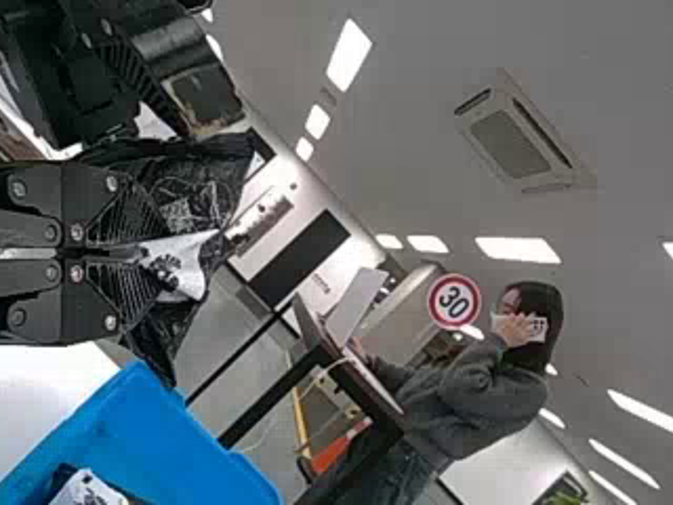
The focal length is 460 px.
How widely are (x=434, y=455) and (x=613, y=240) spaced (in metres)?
2.492

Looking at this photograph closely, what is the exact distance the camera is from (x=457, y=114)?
3.392 meters

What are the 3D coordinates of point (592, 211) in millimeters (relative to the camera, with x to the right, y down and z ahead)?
(1683, -272, 3107)

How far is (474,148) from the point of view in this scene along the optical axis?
3596 mm

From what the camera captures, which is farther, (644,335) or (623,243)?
(644,335)

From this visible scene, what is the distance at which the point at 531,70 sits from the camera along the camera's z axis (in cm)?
254.8

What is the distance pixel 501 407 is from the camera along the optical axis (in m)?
1.323

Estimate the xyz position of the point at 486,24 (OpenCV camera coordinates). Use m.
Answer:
(0.819, -1.253, 2.534)

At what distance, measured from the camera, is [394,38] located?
3.290 meters

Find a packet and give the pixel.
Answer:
[200, 190]

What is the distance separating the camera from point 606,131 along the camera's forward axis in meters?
2.484

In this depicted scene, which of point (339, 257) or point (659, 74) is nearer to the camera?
point (659, 74)

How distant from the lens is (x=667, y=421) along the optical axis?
15.131 feet

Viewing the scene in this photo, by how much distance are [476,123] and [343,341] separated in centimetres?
255.6

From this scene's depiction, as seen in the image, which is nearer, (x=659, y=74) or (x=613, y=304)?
(x=659, y=74)

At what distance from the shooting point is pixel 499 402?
1.323m

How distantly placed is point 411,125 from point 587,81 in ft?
6.204

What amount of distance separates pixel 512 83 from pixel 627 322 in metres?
2.359
